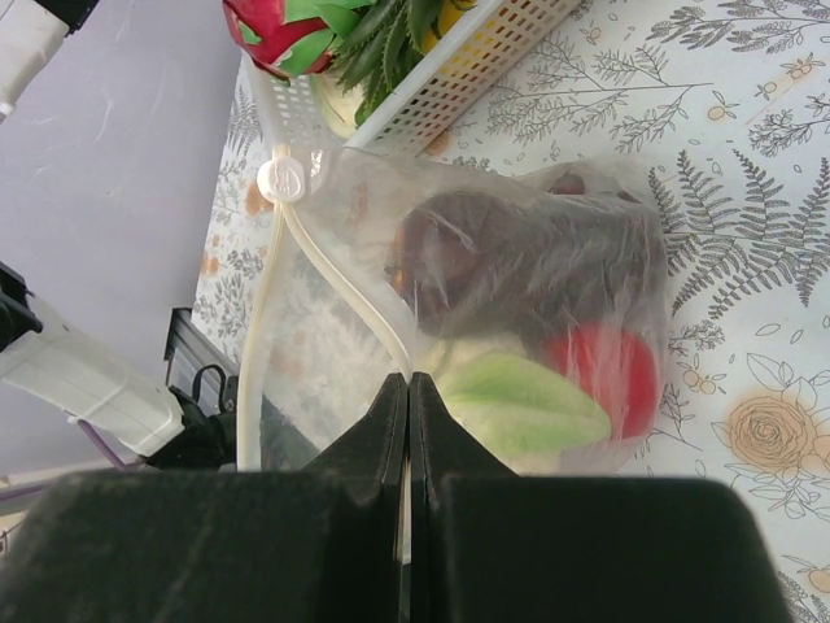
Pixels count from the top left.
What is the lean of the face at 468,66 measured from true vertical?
~18°
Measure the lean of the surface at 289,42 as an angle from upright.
~29°
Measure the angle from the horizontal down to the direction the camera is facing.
~47°
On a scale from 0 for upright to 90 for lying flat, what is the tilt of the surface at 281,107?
~15°
